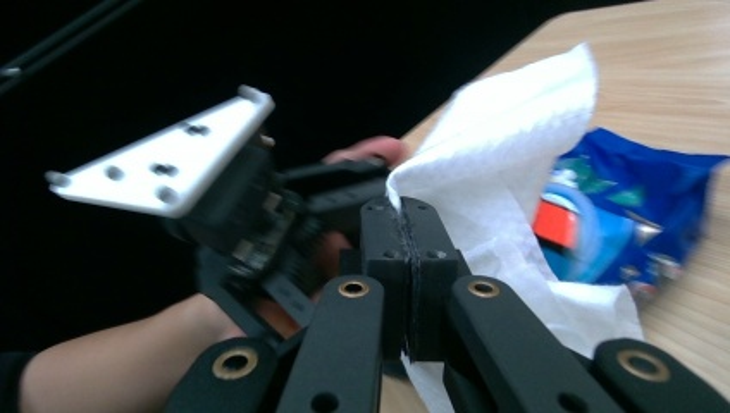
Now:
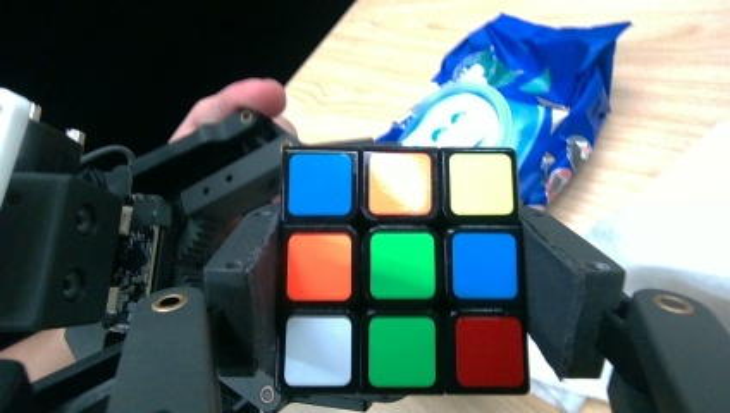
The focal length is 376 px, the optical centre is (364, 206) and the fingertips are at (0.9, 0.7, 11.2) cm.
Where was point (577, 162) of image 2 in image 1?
[664, 281]
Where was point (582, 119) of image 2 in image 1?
[672, 239]
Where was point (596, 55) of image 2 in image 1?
[694, 181]
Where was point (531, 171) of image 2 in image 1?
[610, 278]
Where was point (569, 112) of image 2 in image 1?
[660, 230]
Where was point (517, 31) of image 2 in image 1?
[613, 145]
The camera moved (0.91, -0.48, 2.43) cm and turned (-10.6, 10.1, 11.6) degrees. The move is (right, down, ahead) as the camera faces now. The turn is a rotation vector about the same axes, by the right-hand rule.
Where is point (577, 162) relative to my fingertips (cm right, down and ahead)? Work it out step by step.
Match in image 1: (664, 281)
Lens distortion: small
Corrected for the turn = (664, 281) rotated by (10.6, -10.1, -11.6) degrees = (568, 158)
Shift in x = 568 - 577 = -9 px, too small to triangulate
Depth ≈ 19.7 cm
Right of the camera = (x - centre x) × depth / focal length = (577 - 364) × 19.7 / 376 = 11.2 cm
Down from the camera = (y - centre y) × depth / focal length = (162 - 206) × 19.7 / 376 = -2.3 cm
From the fingertips = (right, down, depth) - fingertips = (11.2, -2.3, 19.7) - (0.9, 0.7, 11.2) = (10.3, -3.0, 8.5) cm
If I closed now, would that point be between the fingertips? no
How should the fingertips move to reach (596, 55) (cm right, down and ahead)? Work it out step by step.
Match in image 1: (694, 181)
Lens distortion: small
Corrected for the turn = (694, 181) rotated by (10.6, -10.1, -11.6) degrees = (586, 62)
Shift in x = 586 - 596 = -10 px
Pixels from centre = 586 - 364 = 222 px
Depth = (focal length × move right - pixels from centre × move ahead) / shift = (376 × 0.91 - 222 × 2.43) / (-10) = (342.16 - 539.46) / (-10) = -197.3 / (-10) = 19.7 cm
Right of the camera ≈ 12.3 cm
Down from the camera ≈ -8.0 cm
From the fingertips = (right, down, depth) - fingertips = (12.3, -8.0, 19.7) - (0.9, 0.7, 11.2) = (11.4, -8.7, 8.5) cm
If I closed now, would that point be between the fingertips? no
